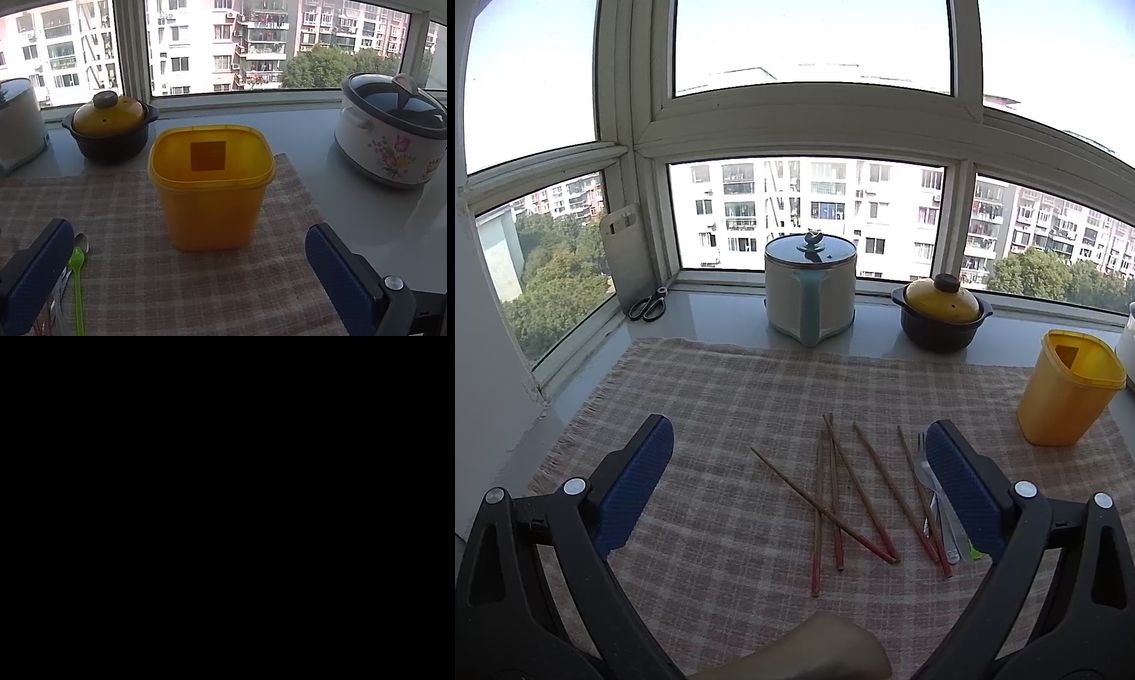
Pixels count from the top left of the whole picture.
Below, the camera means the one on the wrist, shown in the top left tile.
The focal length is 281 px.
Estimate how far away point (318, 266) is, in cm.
9.3
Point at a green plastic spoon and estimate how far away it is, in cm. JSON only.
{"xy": [79, 296], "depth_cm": 30.4}
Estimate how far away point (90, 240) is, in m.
0.384
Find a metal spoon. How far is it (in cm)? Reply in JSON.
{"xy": [82, 240], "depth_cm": 37.1}
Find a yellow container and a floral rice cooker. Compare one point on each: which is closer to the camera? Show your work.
Yellow container: at (210, 186), depth ~ 28.3 cm
Floral rice cooker: at (394, 132), depth ~ 37.8 cm
Depths: 28.3 < 37.8
Closer: yellow container
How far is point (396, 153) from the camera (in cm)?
38.9
